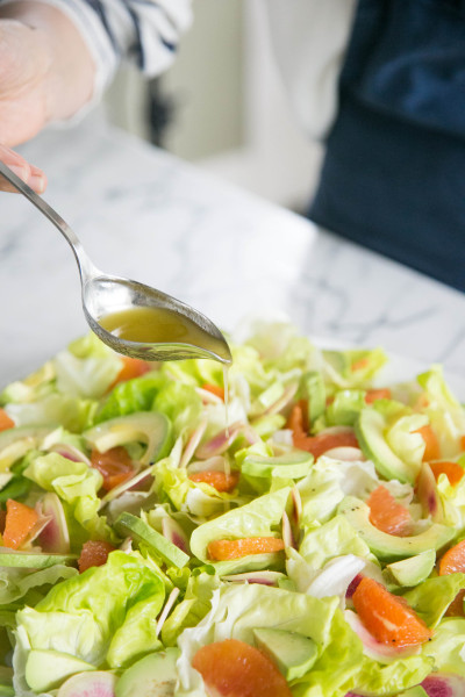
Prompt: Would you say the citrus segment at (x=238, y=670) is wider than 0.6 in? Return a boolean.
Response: true

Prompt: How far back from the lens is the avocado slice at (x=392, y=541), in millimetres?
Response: 709

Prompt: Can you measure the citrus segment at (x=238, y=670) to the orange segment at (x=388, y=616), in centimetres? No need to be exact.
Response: 9

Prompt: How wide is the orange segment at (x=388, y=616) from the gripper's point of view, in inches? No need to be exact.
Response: 1

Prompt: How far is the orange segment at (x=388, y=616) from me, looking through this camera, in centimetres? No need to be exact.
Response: 66

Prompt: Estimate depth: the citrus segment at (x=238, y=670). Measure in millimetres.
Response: 620

